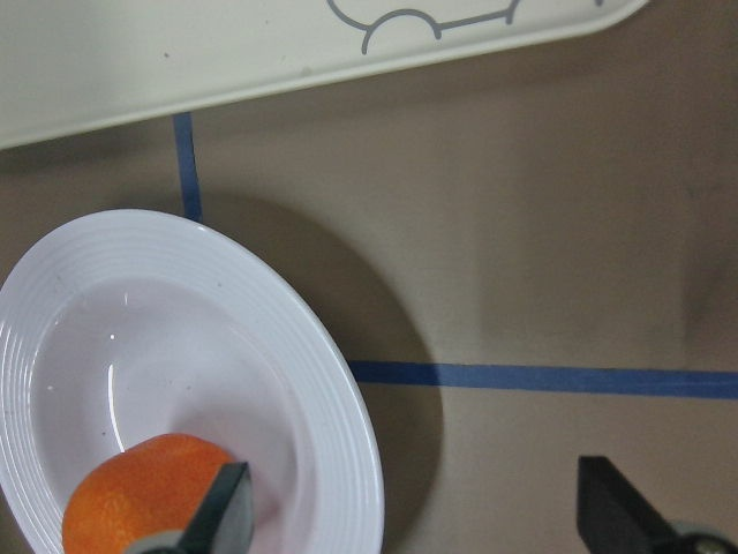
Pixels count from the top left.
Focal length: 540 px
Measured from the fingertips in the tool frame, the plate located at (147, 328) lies 12.1 cm left, 2.2 cm up and 10.2 cm forward.
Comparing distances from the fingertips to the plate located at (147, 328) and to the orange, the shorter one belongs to the orange.
